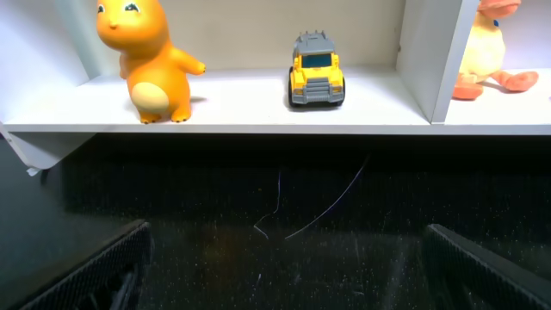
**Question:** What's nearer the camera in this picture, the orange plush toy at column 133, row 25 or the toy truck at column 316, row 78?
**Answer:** orange plush toy

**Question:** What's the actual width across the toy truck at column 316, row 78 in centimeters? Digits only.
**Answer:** 5.4

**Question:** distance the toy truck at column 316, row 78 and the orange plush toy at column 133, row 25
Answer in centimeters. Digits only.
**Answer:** 18.6

